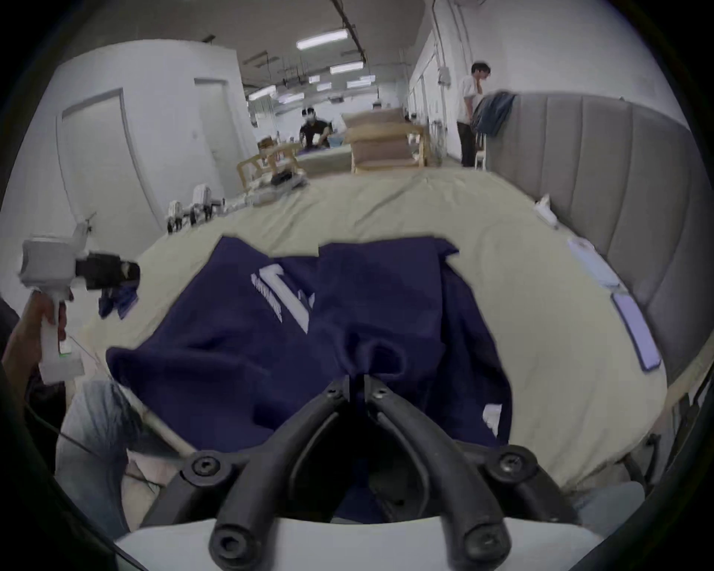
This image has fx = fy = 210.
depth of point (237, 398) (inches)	7
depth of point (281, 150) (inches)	51
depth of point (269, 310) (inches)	11
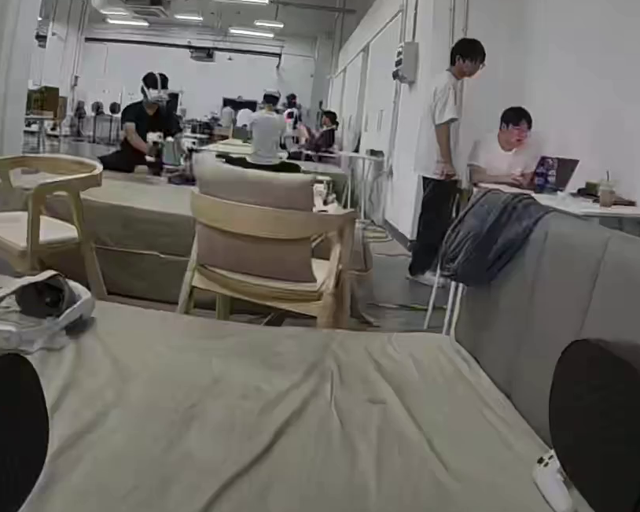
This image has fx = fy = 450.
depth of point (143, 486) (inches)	21
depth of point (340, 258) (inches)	62
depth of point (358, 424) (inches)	30
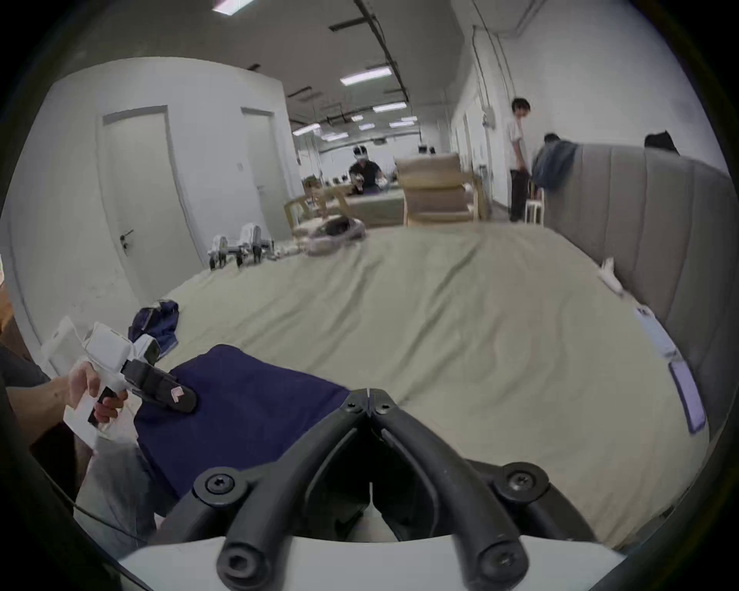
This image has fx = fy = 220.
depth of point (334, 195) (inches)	59
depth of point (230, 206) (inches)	87
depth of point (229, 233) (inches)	88
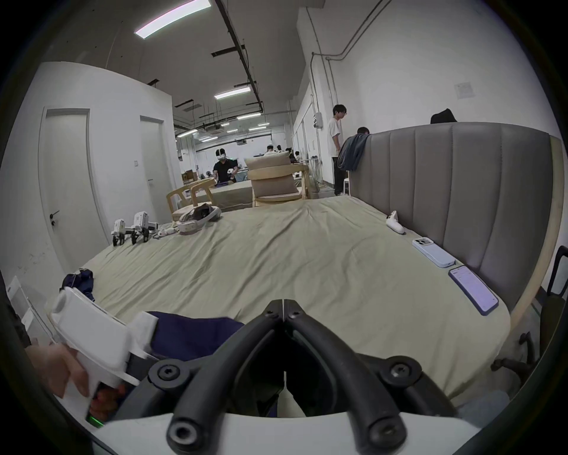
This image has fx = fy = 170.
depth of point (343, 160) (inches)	35
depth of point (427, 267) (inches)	13
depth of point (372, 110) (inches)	90
